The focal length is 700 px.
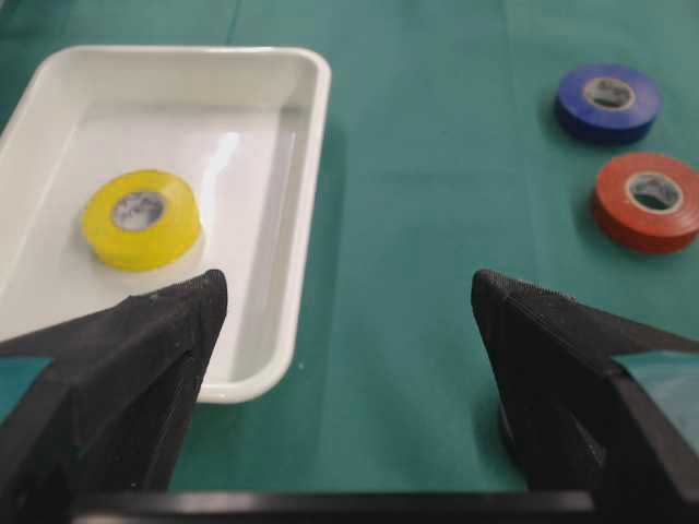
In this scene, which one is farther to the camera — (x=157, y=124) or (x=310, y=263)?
(x=157, y=124)

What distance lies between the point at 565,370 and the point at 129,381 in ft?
0.228

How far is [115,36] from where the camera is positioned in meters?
0.628

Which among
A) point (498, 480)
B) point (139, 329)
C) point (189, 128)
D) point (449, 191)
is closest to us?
point (139, 329)

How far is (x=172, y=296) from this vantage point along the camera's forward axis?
0.136m

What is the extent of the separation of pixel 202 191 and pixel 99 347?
41.0cm

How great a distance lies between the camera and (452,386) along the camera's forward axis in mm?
404

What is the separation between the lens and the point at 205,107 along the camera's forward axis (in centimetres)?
56.1

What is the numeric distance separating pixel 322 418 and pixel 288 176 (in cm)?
19.4

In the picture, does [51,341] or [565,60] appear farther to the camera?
[565,60]

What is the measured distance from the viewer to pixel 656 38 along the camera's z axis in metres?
0.595

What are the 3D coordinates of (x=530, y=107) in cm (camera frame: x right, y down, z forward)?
(15.0, -11.8, 54.7)

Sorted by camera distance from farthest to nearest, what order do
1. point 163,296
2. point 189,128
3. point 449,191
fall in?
point 189,128, point 449,191, point 163,296

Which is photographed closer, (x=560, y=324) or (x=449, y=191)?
(x=560, y=324)

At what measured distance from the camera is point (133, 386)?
109 millimetres

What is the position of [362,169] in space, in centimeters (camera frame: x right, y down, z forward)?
(1.7, -6.5, 51.3)

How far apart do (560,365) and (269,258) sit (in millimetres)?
362

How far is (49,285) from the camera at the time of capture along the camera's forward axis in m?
0.459

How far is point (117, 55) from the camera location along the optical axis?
1.793 feet

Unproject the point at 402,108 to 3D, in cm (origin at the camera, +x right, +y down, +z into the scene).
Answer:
(5.0, -11.8, 55.2)

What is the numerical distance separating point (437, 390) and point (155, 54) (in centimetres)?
34.0

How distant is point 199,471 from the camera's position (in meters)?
0.379

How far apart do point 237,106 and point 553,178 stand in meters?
0.251
